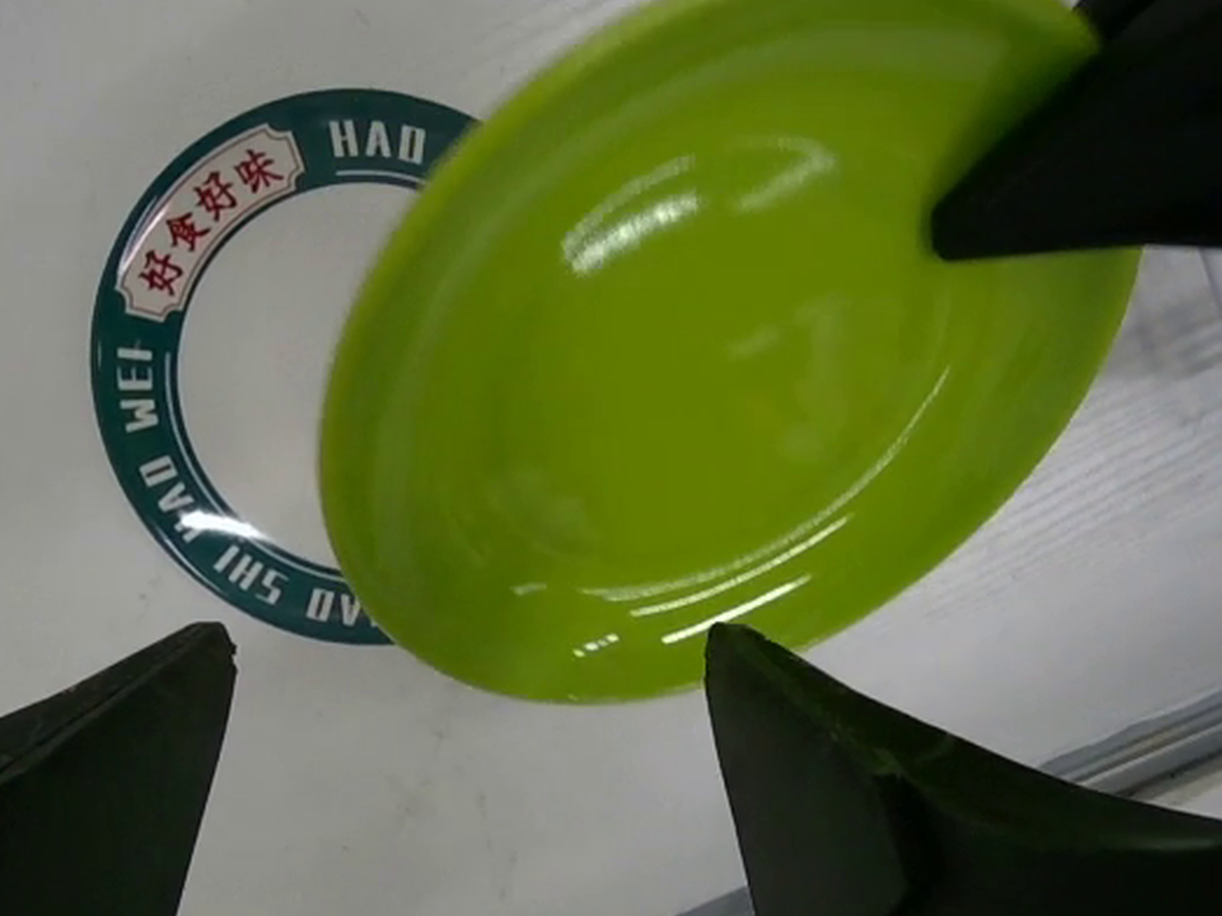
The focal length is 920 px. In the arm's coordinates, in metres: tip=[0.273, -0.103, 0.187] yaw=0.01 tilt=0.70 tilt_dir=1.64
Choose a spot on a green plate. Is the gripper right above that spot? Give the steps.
Green plate: at (669, 384)
Where the gripper would land: (477, 592)
Gap right in the picture ~ 0.037 m
Gap up in the picture ~ 0.041 m
Picture right, in the arm's axes = (cos(yaw), sin(yaw)) = (cos(0.01), sin(0.01)) = (1.000, 0.010)
Picture up, in the arm's axes = (-sin(yaw), cos(yaw)) = (-0.010, 1.000)
Move = gap right * picture right + gap up * picture up = 0.037 * (1.000, 0.010) + 0.041 * (-0.010, 1.000) = (0.037, 0.041) m
New position = tip + move = (0.273, -0.103) + (0.037, 0.041) = (0.310, -0.062) m
Distance to move = sqrt(0.037**2 + 0.041**2) = 0.055 m
Lined up (within 0.02 m)? 0.055 >= 0.02, so no
